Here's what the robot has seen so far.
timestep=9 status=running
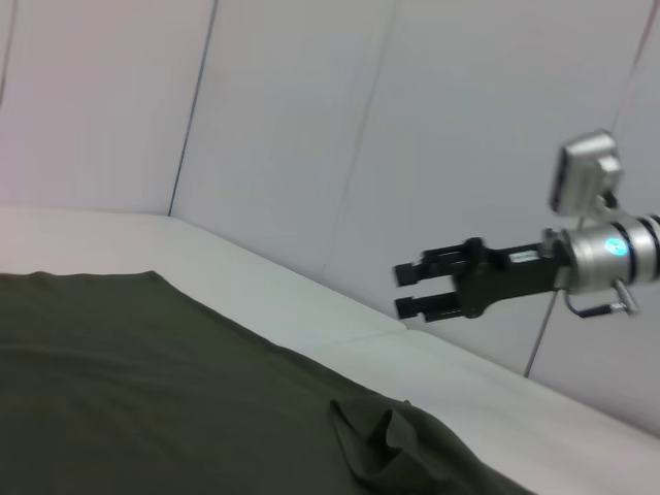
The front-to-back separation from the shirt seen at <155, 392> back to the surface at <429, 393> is 18.6 cm.
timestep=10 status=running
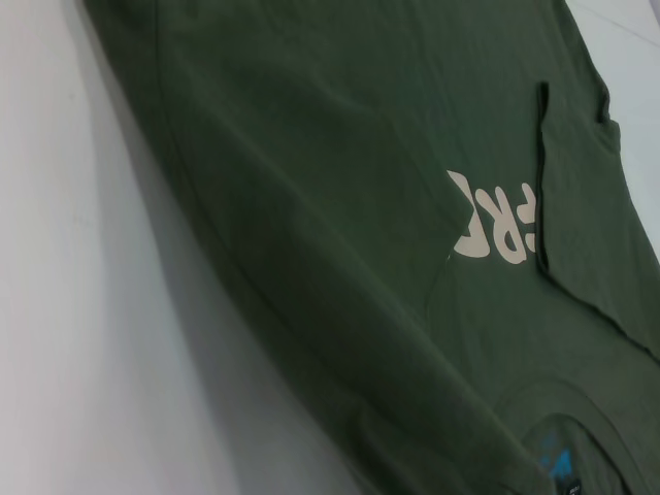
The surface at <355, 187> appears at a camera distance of 30.1 cm.
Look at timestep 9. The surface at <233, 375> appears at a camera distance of 60.5 cm.
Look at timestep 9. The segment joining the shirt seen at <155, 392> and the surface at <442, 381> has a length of 37.9 cm.
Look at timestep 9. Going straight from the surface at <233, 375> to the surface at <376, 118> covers 55.4 cm.
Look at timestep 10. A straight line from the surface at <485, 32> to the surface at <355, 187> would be 22.2 cm long.
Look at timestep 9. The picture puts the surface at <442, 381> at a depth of 77.4 cm.
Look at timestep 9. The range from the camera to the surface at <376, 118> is 101.1 cm.
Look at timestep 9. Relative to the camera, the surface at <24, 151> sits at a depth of 99.2 cm.
